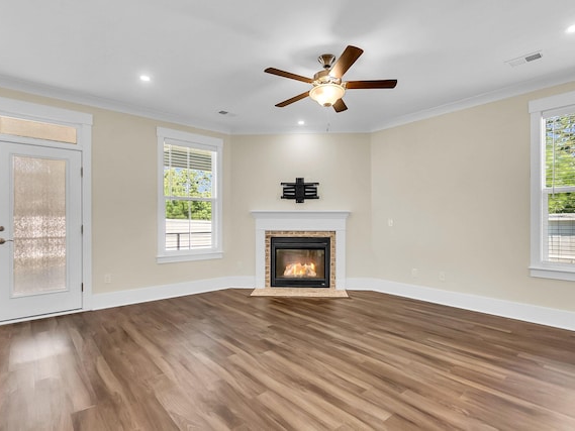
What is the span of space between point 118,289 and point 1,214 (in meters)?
1.55

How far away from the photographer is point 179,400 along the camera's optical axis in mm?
2017

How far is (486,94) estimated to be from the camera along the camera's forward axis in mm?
3833

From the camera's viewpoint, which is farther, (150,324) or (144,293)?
(144,293)

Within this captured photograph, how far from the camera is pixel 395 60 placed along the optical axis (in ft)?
9.91

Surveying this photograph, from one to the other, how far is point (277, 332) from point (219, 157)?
3195 mm

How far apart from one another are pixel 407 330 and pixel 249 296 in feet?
7.79

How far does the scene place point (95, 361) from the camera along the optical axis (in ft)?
8.41

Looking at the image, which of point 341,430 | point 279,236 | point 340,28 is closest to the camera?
point 341,430

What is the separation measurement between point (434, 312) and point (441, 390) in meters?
1.96

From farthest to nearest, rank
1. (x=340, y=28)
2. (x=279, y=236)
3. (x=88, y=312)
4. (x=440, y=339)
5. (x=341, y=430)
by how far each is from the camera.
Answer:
(x=279, y=236)
(x=88, y=312)
(x=440, y=339)
(x=340, y=28)
(x=341, y=430)

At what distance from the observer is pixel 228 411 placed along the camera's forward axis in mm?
1896

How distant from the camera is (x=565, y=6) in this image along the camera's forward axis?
223cm

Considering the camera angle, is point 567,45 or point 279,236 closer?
point 567,45

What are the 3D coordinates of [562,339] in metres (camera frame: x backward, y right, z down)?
(-2.98, 2.69, 1.21)

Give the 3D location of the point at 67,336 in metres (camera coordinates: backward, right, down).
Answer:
(-3.13, -2.20, 1.21)

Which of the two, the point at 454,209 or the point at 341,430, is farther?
the point at 454,209

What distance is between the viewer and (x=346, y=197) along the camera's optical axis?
525cm

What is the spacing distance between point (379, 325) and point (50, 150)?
4394mm

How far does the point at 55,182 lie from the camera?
3.83m

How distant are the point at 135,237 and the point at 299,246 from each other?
250 cm

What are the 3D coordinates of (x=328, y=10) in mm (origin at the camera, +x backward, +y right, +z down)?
(-2290, 309, -1523)

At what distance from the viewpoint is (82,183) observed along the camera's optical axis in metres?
4.00
